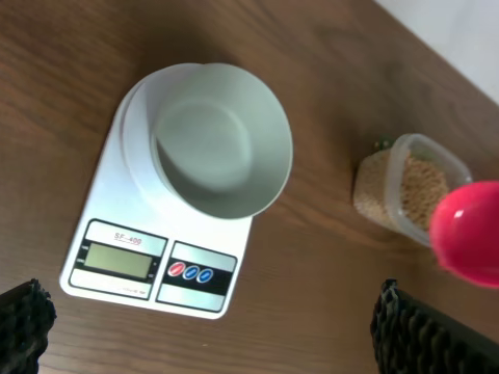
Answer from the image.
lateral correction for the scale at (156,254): 5.0 centimeters to the left.
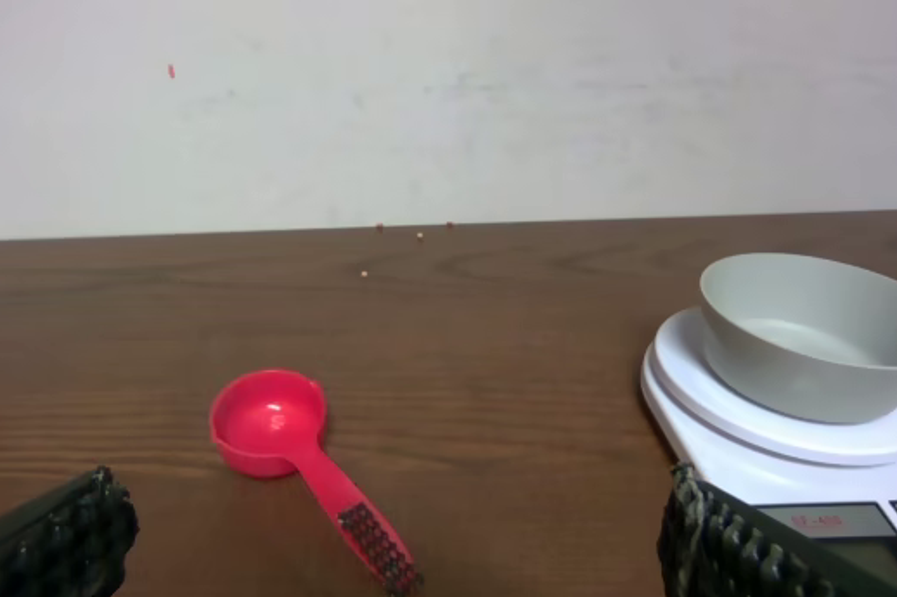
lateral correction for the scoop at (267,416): 8.1 centimeters to the left.
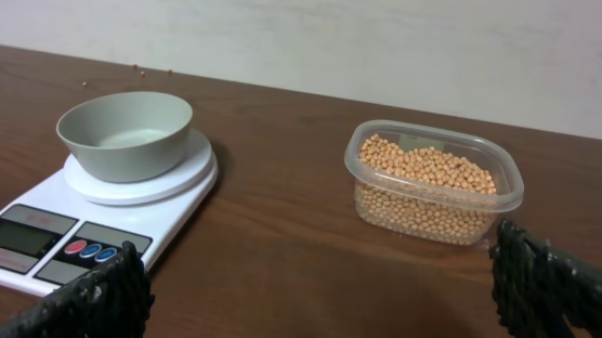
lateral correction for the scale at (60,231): 21.0 centimeters to the left.
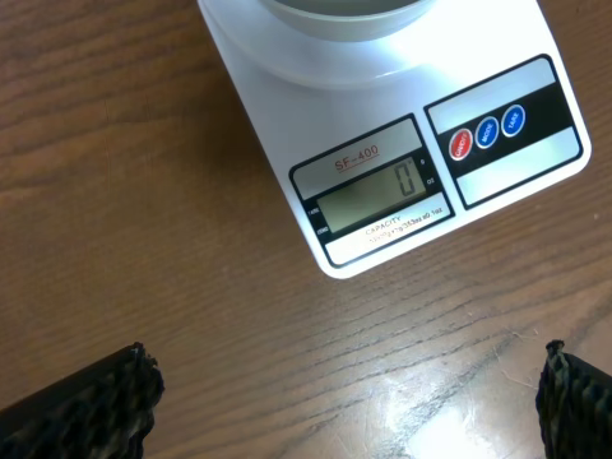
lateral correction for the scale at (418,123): 3.3 centimeters to the right.
